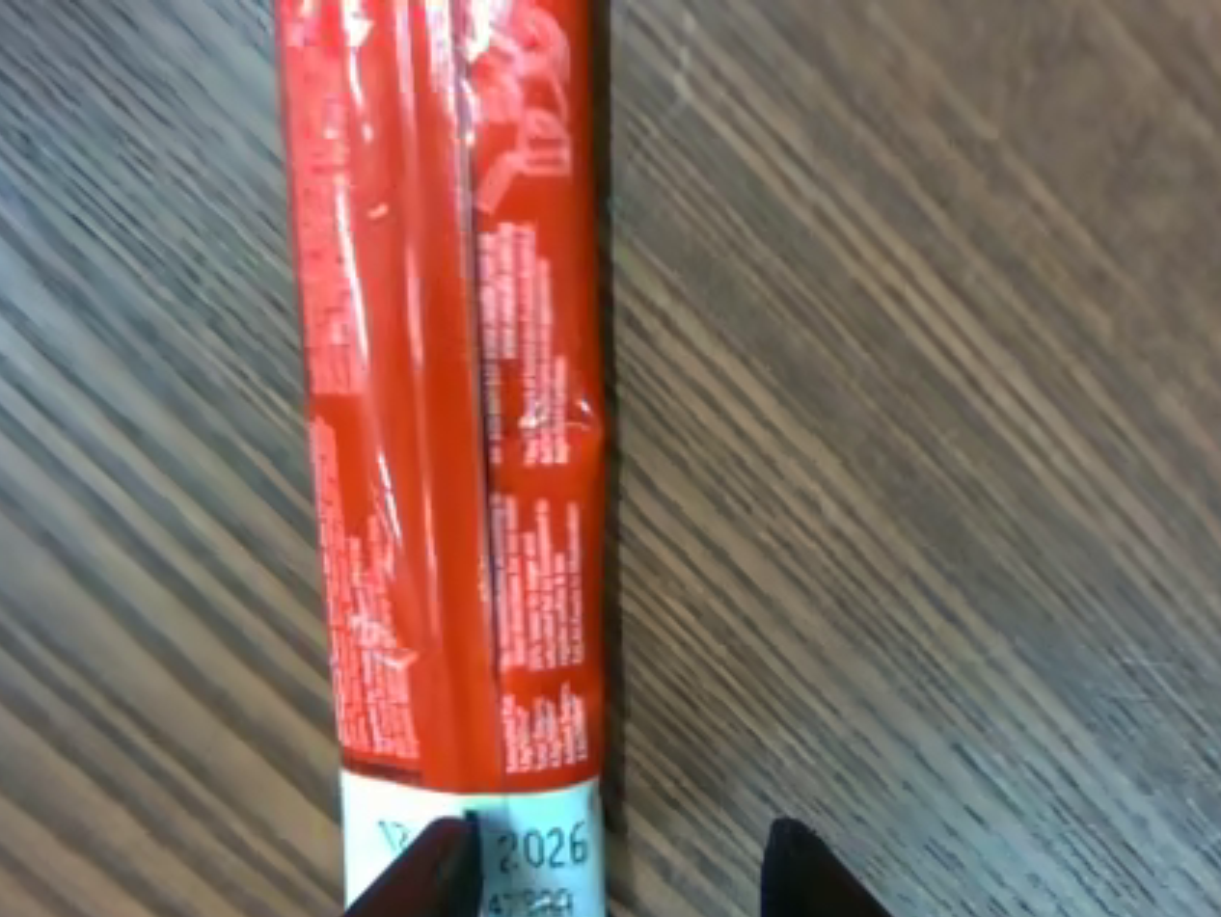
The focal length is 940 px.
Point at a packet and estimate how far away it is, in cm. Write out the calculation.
Location: (441, 435)
Edge pixels: (320, 517), (612, 508)
Span in pixels = √((612 − 320)² + (517 − 508)²) = 292 px
Actual span ≈ 2.9 cm
Distance from the camera = focal length × actual span ÷ span in pixels = 940 × 2.9 ÷ 292 = 9.3 cm
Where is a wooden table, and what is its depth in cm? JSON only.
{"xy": [1092, 435], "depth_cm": 9.9}
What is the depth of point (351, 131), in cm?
8.5
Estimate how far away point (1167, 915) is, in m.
0.11
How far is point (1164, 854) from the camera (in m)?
0.11
